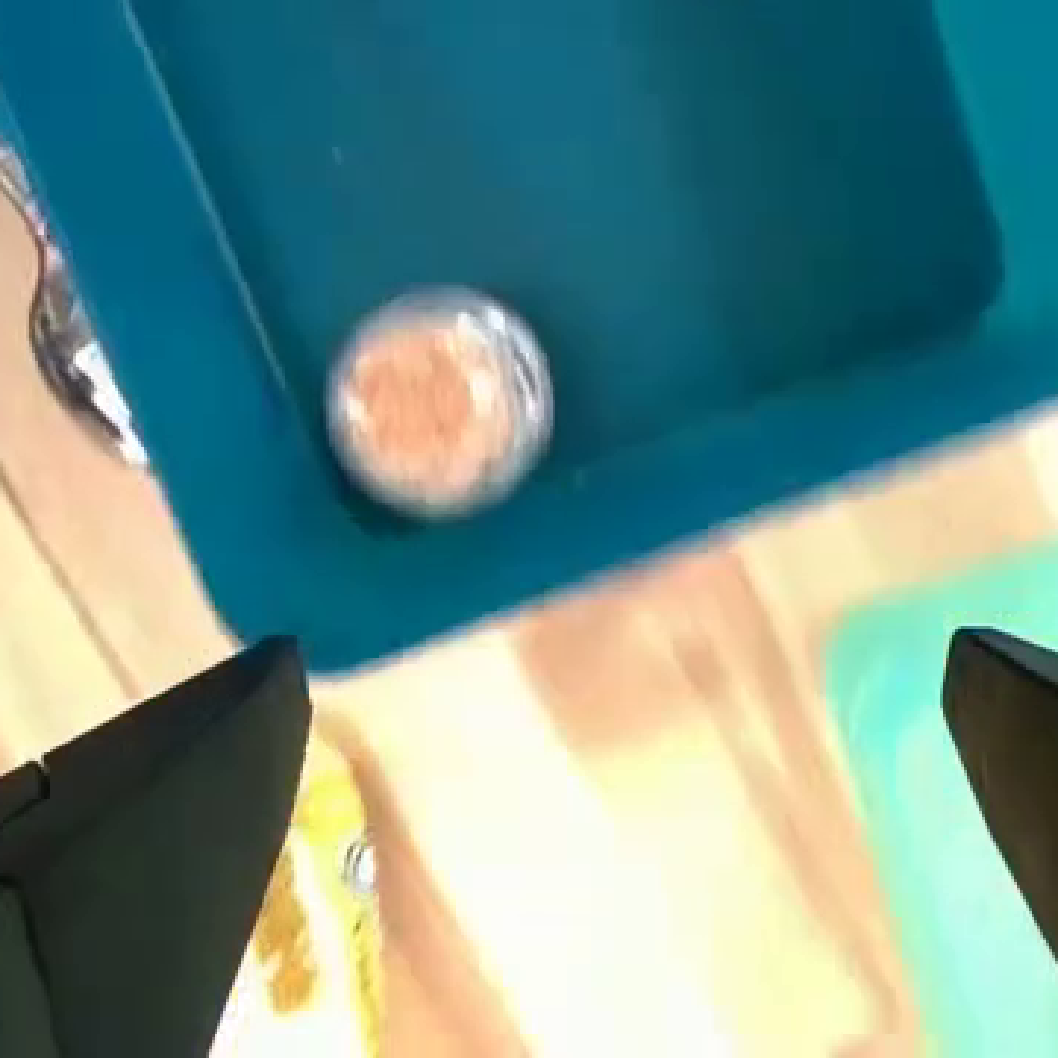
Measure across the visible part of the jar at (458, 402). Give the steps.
True span: about 3.9 cm
Edges: (327, 402), (551, 402)
Span in the image = 551 - 327 = 224 px
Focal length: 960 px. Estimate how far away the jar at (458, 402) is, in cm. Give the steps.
Distance from the camera = focal length * true span / span in the image = 960 * 3.9 / 224 = 16.7 cm
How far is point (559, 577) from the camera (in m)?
0.163
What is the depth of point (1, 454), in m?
0.223
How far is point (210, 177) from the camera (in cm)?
21.3
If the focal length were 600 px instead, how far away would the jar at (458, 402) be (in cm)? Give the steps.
Distance from the camera = focal length * true span / span in the image = 600 * 3.9 / 224 = 10.4 cm
